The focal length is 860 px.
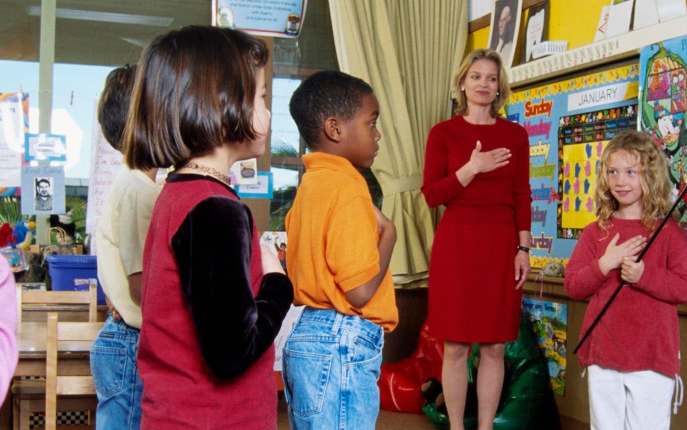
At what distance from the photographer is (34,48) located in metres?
5.12

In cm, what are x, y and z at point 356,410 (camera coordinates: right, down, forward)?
(3, 38, 168)

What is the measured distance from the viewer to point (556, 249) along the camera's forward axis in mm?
4111

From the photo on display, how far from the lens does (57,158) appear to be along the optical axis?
5033mm

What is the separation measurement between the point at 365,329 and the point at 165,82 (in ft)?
2.06

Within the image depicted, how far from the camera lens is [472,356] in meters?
4.11

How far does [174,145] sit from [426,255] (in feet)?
12.2

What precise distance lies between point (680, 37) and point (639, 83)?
0.29 m

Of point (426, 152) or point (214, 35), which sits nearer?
point (214, 35)

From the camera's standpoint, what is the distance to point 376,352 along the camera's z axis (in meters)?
1.73

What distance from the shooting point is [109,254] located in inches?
80.7

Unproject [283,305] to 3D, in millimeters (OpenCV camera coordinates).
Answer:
(-91, 140, 1345)

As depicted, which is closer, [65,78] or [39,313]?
[39,313]

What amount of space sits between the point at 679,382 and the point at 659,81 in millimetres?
1430

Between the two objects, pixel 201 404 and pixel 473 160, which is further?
pixel 473 160

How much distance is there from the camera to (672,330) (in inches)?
94.1

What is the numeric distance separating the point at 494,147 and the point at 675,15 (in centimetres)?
86

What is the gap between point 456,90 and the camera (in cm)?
363

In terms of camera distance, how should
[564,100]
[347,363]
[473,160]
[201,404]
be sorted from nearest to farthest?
[201,404] → [347,363] → [473,160] → [564,100]

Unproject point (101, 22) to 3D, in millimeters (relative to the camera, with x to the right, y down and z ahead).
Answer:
(-1396, -1114, 5233)

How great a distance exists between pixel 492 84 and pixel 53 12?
2.86 metres

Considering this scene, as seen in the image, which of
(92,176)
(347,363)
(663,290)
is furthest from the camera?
(92,176)

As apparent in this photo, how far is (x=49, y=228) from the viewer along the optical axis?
15.7 feet
